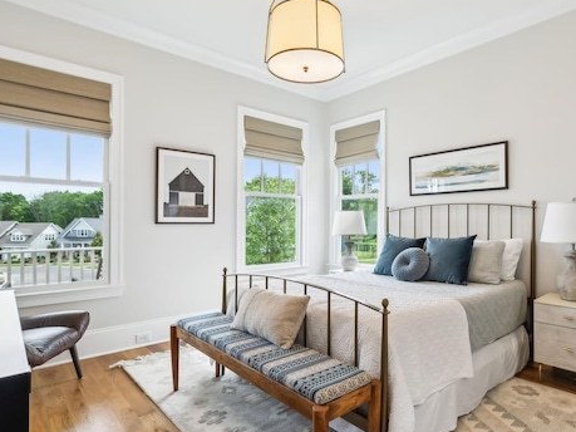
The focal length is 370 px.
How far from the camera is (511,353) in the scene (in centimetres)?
260

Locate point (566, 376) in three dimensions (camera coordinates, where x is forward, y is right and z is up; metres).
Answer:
(2.60, 2.16, -1.24)

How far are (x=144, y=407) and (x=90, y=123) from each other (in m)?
2.41

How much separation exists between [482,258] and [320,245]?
2.42 meters

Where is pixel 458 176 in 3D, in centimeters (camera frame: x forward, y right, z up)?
(356, 172, 40)

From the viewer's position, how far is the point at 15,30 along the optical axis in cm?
321

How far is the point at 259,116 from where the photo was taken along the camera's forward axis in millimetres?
4536

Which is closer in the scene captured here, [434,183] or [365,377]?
[365,377]

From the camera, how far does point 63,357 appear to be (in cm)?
331

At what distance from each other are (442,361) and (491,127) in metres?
2.41

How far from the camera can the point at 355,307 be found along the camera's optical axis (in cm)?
185

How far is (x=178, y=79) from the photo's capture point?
3.98 metres

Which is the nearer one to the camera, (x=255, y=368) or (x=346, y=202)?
(x=255, y=368)

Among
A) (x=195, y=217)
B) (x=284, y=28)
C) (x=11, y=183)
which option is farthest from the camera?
(x=195, y=217)

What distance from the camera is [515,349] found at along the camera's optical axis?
8.64ft

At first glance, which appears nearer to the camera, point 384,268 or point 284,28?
point 284,28

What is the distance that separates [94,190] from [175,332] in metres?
1.68

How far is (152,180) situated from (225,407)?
7.55 ft

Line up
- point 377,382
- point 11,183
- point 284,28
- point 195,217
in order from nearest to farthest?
1. point 377,382
2. point 284,28
3. point 11,183
4. point 195,217

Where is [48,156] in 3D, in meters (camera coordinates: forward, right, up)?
(3.40, -2.01, 0.50)

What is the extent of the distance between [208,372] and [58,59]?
2.86m

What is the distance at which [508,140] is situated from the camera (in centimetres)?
320

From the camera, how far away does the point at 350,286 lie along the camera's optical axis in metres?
2.76
